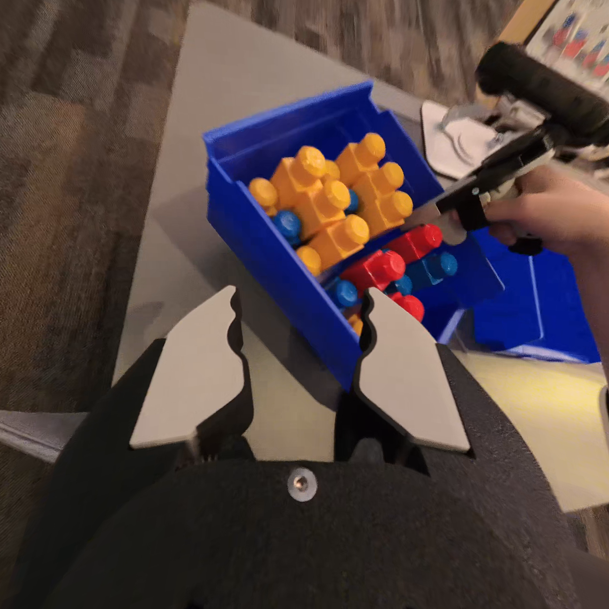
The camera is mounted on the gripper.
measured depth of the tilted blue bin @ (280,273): 211 mm
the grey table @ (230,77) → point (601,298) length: 526 mm
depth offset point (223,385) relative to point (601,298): -160 mm
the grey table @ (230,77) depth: 381 mm
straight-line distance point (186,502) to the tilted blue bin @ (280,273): 175 mm
